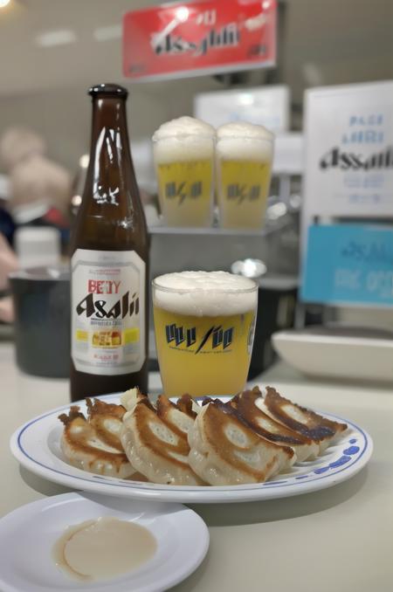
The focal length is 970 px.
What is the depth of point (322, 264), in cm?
100.2
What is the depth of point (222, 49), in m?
1.037
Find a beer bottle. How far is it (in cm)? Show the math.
Pixel: (110, 262)
Endpoints: (107, 390), (110, 84)
Span in the image = sqrt((110 - 107)**2 + (390 - 84)**2) = 306 px
Physical span ~ 25.0 cm
Distance from the camera = focal length * physical span / span in the image = 970 * 25.0 / 306 = 79.2 cm
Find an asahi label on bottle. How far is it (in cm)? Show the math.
Pixel: (107, 312)
Endpoints: (106, 251), (108, 374)
Span in the image = sqrt((108 - 106)**2 + (374 - 251)**2) = 123 px
Physical span ~ 10.0 cm
Distance from the camera = focal length * physical span / span in the image = 970 * 10.0 / 123 = 78.9 cm
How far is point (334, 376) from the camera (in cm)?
94.0
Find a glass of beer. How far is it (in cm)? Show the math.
Pixel: (203, 331)
Endpoints: (203, 395), (205, 271)
Span in the image = sqrt((205 - 203)**2 + (395 - 271)**2) = 124 px
Physical span ~ 9.9 cm
Distance from the camera = focal length * physical span / span in the image = 970 * 9.9 / 124 = 77.4 cm
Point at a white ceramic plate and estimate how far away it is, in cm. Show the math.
Pixel: (288, 484)
Endpoints: (16, 457), (354, 473)
Span in the image = sqrt((354 - 16)**2 + (473 - 457)**2) = 338 px
Physical span ~ 22.6 cm
Distance from the camera = focal length * physical span / span in the image = 970 * 22.6 / 338 = 64.9 cm
